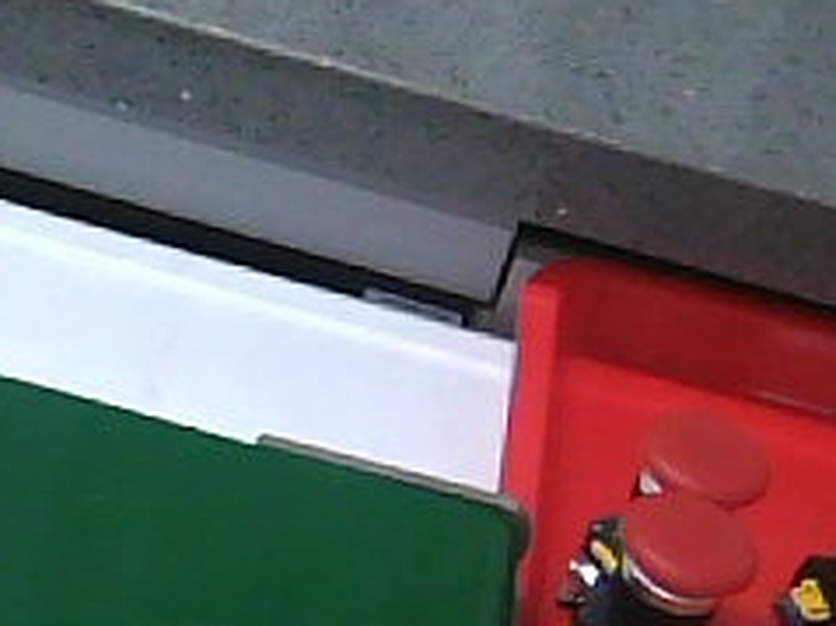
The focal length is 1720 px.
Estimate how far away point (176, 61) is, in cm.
59.5
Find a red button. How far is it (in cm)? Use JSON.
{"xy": [704, 456], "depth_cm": 49.4}
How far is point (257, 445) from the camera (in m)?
0.474
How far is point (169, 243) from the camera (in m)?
0.660
